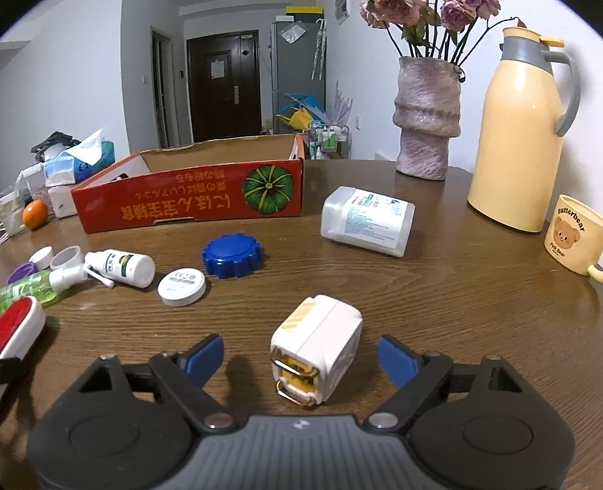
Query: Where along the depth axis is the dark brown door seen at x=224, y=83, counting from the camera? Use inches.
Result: 143.9 inches.
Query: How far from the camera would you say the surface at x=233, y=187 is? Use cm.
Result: 30.0 centimeters.
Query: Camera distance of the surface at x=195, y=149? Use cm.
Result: 47.3 centimeters.
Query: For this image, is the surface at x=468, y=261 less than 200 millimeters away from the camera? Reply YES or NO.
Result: NO.
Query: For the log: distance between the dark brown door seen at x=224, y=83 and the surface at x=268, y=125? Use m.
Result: 1.071 meters.
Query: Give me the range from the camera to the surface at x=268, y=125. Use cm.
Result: 405.4 centimeters.
